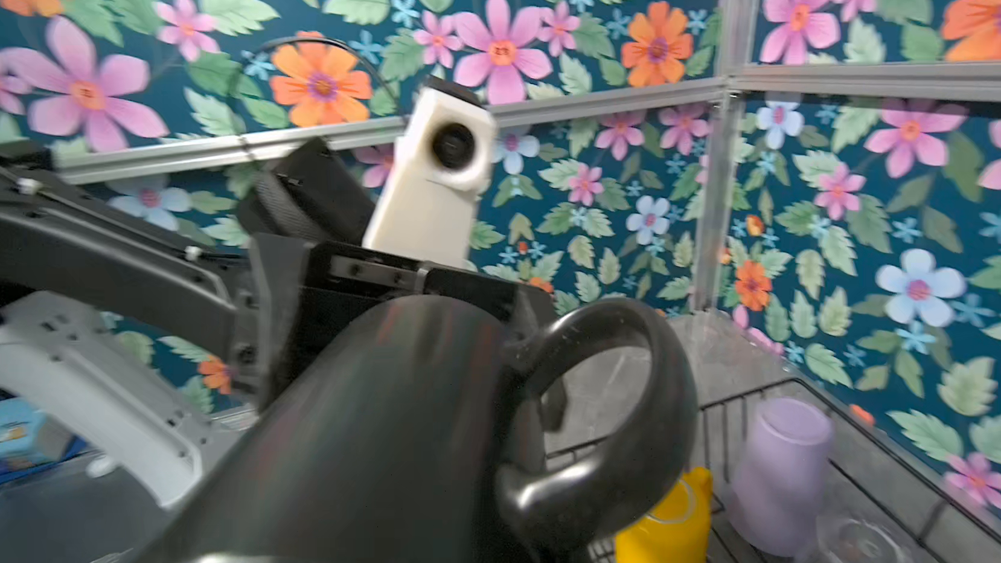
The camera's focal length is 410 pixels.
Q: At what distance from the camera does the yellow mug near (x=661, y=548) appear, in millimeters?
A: 334
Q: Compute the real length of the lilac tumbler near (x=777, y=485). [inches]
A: 5.7
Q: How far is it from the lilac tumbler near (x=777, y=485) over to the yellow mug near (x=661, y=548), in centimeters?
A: 12.8
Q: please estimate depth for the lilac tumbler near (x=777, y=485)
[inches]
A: 14.7
